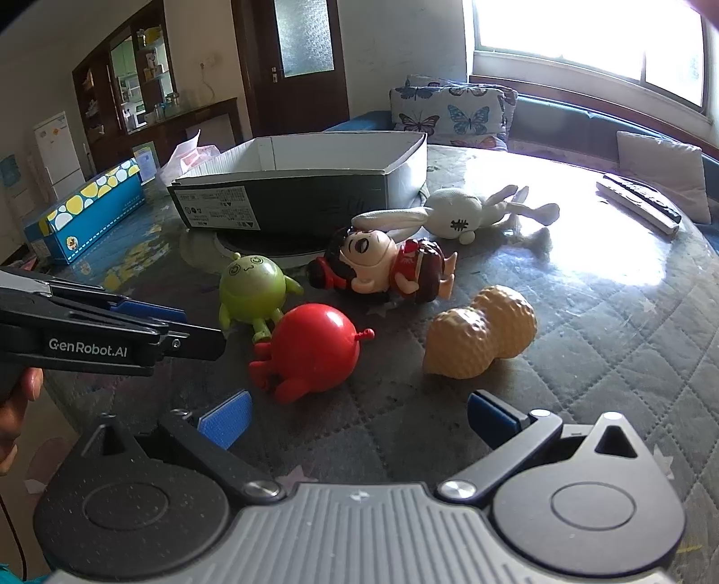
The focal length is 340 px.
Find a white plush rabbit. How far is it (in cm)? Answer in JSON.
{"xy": [450, 214], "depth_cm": 28.0}
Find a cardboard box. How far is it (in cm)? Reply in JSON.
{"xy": [300, 183], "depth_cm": 29.4}
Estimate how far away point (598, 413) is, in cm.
16.1
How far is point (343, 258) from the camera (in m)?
0.227
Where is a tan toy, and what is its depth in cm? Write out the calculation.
Pixel: (498, 327)
Edges: (460, 307), (491, 362)
Apparent span = √((491 - 460)² + (362 - 307)²) = 63 px
Real span ≈ 3.6 cm
Depth = focal length × real span / apparent span = 340 × 3.6 / 63 = 19.4 cm
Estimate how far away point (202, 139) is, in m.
2.466
